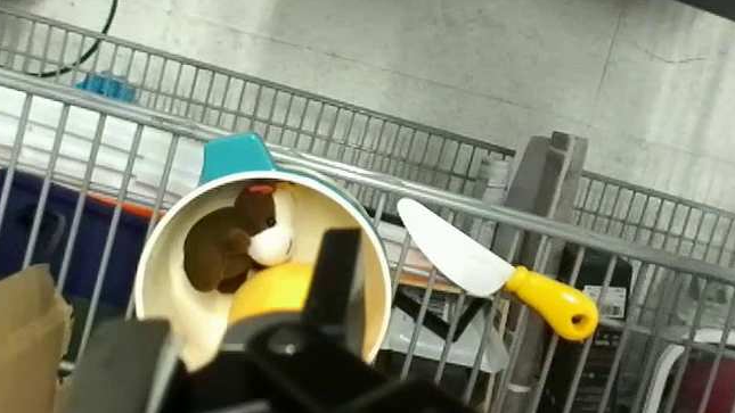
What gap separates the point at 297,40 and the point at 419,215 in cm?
74.5

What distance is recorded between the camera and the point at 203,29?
3.822ft

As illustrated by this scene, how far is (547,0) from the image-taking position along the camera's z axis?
1150 millimetres

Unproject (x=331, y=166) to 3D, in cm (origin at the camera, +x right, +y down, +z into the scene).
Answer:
(-2.1, -2.3, 48.7)

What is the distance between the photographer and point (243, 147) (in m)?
0.412

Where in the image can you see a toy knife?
[503,278]

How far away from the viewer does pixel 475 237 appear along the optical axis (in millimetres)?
477

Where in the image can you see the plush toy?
(218, 248)

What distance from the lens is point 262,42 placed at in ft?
3.826

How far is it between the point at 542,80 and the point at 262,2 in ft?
1.331

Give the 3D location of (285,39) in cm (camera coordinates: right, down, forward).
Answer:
(-11.2, -23.3, 116.4)

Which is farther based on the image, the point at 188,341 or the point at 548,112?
the point at 548,112

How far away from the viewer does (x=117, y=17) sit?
1.165 m

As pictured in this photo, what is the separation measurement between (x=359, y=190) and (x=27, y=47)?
0.705m

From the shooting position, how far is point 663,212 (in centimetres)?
111.2

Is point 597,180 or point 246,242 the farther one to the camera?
point 597,180

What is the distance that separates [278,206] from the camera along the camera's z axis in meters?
0.435

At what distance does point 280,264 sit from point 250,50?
0.774 meters

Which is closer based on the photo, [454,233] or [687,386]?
[454,233]
